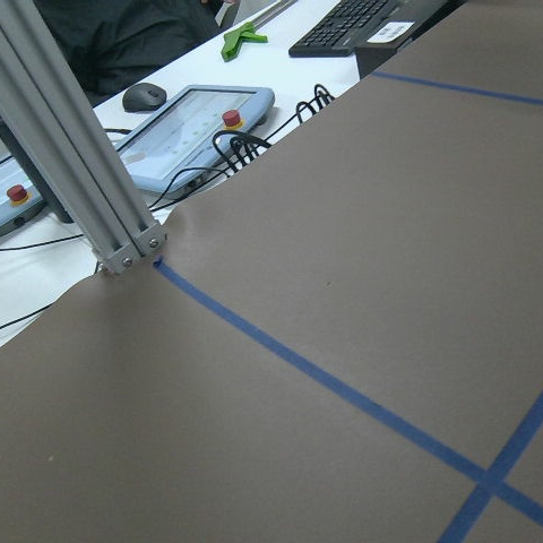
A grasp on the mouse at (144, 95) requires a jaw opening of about 88mm.
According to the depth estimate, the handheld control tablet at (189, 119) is 883mm from the camera.
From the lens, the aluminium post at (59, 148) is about 444mm away.
